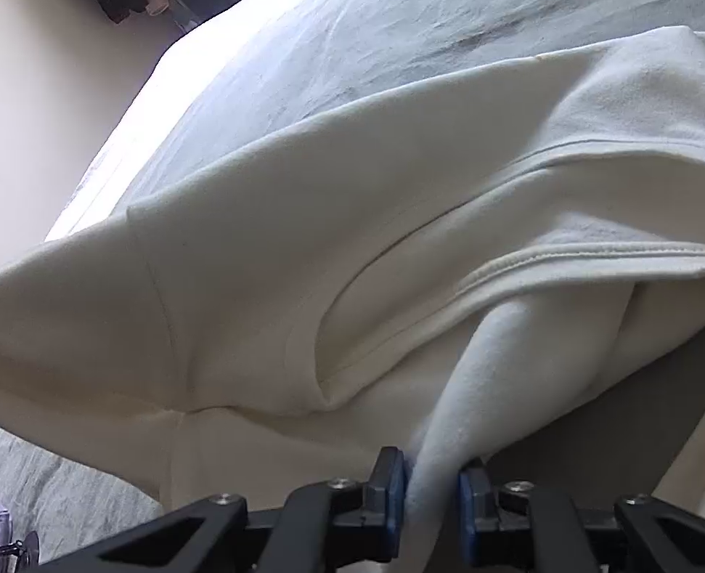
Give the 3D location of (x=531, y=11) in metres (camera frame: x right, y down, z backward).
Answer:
(0.129, -0.215, -0.362)

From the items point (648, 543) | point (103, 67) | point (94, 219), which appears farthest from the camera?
point (103, 67)

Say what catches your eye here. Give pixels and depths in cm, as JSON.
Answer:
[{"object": "cream-white fleece sweatshirt", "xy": [495, 226], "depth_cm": 15.5}]

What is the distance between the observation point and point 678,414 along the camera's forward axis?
0.478ft

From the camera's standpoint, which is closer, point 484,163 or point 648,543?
point 648,543

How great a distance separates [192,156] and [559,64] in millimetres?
593

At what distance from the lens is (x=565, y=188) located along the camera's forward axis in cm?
14.8

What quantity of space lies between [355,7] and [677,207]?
2.064ft

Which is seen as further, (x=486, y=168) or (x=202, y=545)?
(x=486, y=168)

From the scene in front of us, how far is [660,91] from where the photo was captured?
15.2cm

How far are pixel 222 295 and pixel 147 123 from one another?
1162 mm

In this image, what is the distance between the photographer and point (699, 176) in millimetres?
120

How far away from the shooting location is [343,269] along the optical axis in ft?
0.56

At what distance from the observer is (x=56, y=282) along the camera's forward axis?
165 millimetres

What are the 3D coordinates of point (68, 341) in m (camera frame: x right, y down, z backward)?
(-0.098, 0.017, -0.167)

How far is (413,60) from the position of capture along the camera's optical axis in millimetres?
429

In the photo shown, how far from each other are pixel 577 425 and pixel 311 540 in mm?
123

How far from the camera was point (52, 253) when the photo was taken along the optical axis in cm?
16.5
